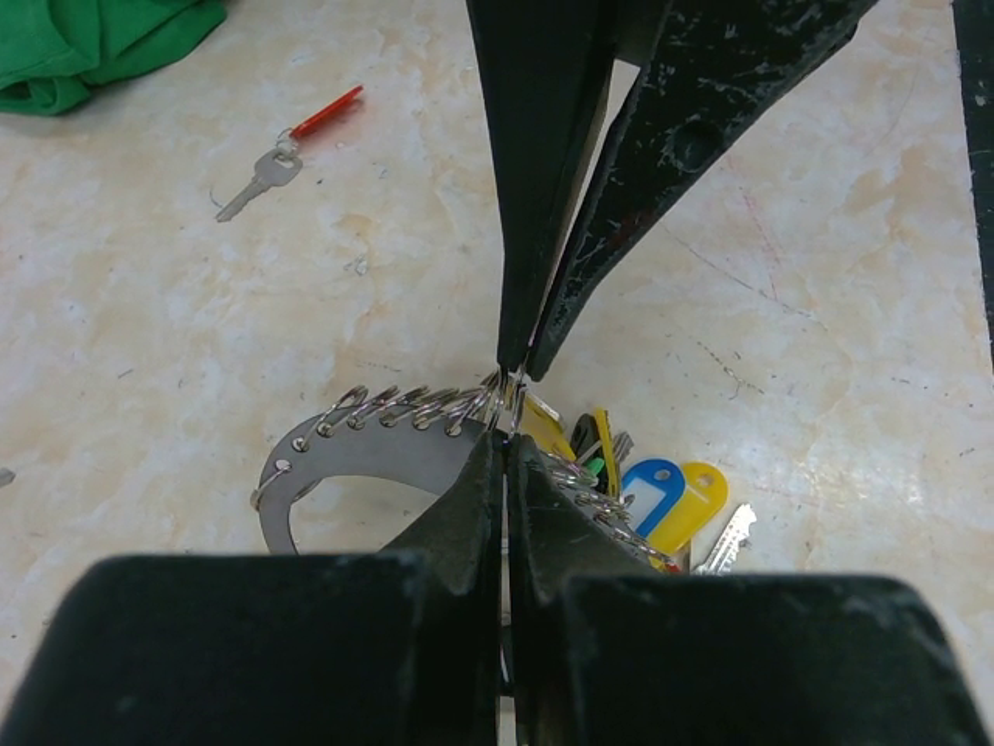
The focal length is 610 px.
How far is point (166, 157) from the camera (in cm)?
33.8
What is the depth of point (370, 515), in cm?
23.5
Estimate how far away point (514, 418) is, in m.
0.152
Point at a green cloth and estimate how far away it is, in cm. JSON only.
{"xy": [64, 47], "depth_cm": 32.0}
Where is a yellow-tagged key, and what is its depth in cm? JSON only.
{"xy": [705, 496], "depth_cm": 21.5}
